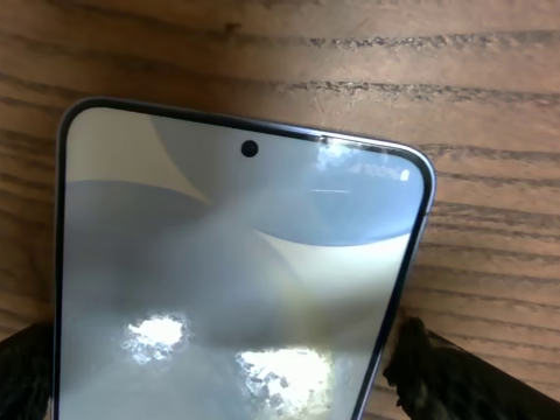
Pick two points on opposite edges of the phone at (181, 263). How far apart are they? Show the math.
Actual span ~ 7.8 cm
Opposite edges: (55, 257), (406, 275)
Span in the image = sqrt((406 - 55)**2 + (275 - 257)**2) = 351 px
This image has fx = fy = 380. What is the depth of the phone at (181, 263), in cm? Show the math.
Distance = focal length * actual span / span in the image = 380 * 7.8 / 351 = 8.4 cm
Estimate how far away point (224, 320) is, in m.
0.086
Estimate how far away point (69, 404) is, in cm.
9.6
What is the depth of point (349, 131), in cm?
8.2
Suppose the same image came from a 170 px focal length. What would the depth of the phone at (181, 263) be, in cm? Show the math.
Distance = focal length * actual span / span in the image = 170 * 7.8 / 351 = 3.8 cm
